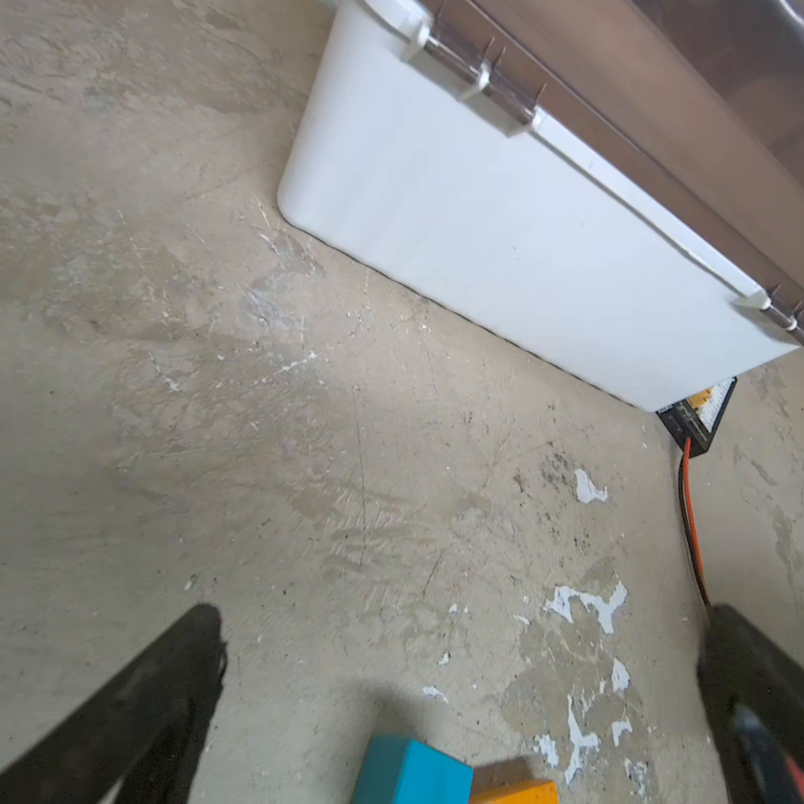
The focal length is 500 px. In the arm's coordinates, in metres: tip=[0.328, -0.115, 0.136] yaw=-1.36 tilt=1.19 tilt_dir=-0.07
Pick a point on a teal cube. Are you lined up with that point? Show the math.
Teal cube: at (415, 769)
Going straight down, the gripper lands at: (252, 695)
Gap right in the image ≈ 0.050 m
Gap up in the image ≈ -0.020 m
Image right, in the arm's axes = (cos(yaw), sin(yaw)) = (cos(-1.36), sin(-1.36)) = (0.209, -0.978)
Image up, in the arm's axes = (-sin(yaw), cos(yaw)) = (0.978, 0.209)
Move = gap right × image right + gap up × image up = 0.050 × (0.209, -0.978) + (-0.020) × (0.978, 0.209) = (-0.009, -0.053) m
Target = tip + move = (0.328, -0.115) + (-0.009, -0.053) = (0.319, -0.168) m
Distance to move = √((-0.009)² + (-0.053)²) = 0.054 m
Lined up (within 0.02 m)? 0.054 ≥ 0.02, so no
